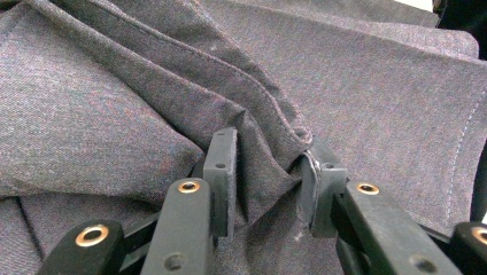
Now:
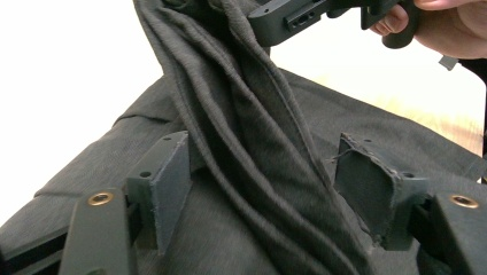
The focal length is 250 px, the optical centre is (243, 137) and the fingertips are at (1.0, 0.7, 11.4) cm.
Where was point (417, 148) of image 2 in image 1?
[363, 15]
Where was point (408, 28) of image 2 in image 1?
out of view
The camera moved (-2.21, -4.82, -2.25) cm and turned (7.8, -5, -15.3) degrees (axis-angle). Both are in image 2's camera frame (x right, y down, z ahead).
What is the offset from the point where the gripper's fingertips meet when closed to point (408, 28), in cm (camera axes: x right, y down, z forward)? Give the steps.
Match in image 1: out of view, so can't triangulate
Depth ≈ 17.4 cm
Right of the camera ≈ 11.6 cm
Down from the camera ≈ -7.7 cm
From the fingertips = (right, down, depth) - fingertips = (11.6, -7.7, 17.4) - (1.0, 0.7, 11.4) = (10.6, -8.4, 6.0) cm
If I closed now, would that point be between the fingertips? no
